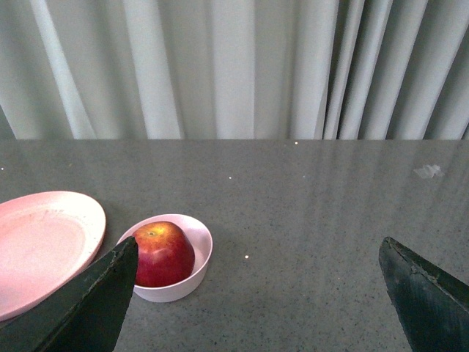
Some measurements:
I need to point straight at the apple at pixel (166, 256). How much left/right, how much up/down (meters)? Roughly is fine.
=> 0.09 meters left, 0.17 meters down.
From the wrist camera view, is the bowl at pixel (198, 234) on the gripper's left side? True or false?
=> True.
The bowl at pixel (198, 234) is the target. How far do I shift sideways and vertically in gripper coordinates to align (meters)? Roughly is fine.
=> 0.06 meters left, 0.20 meters down.
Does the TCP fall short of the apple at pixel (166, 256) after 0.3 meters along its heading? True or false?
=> False.
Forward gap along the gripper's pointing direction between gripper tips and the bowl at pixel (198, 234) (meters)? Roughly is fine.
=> 0.24 meters.
